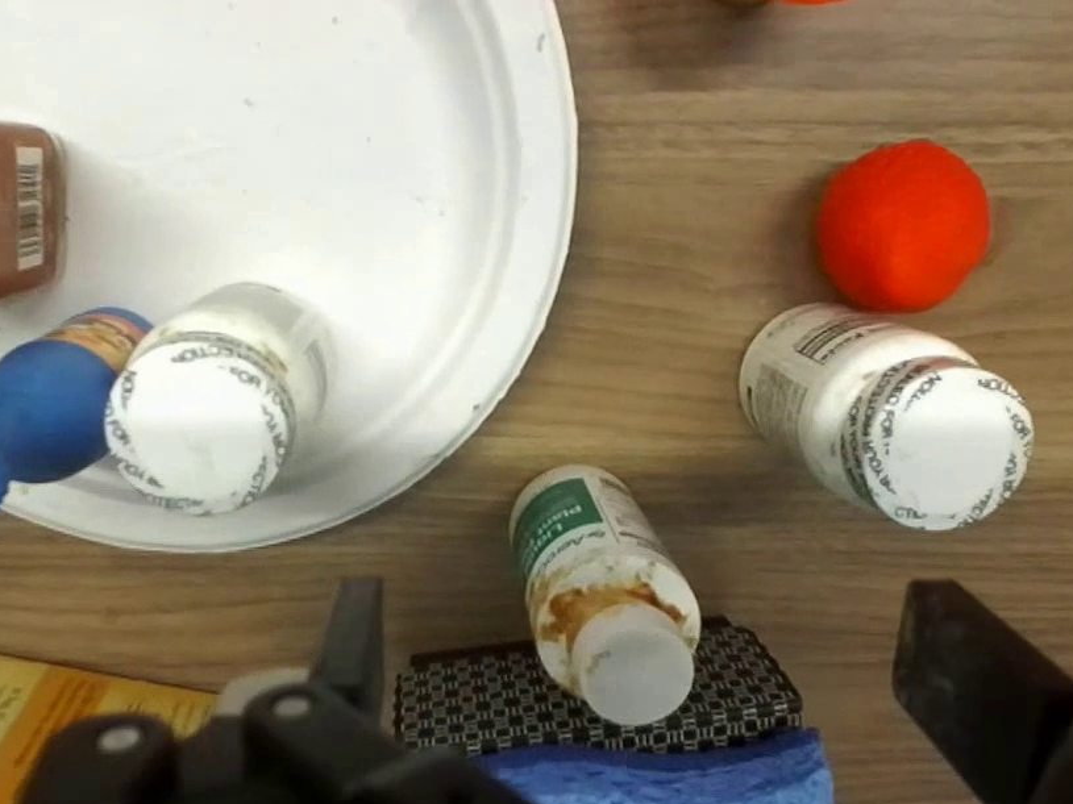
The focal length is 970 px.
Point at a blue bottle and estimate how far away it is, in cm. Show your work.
Position in the image: (33, 438)
Edge pixels: (4, 357), (67, 477)
Size in the image = sqrt((67 - 4)^2 + (477 - 357)^2) = 136 px
Actual size: about 3.1 cm
Depth = focal length * actual size / size in the image = 970 * 3.1 / 136 = 22.1 cm
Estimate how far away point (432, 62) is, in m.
0.262
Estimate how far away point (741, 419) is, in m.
0.303
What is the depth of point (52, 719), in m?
0.288
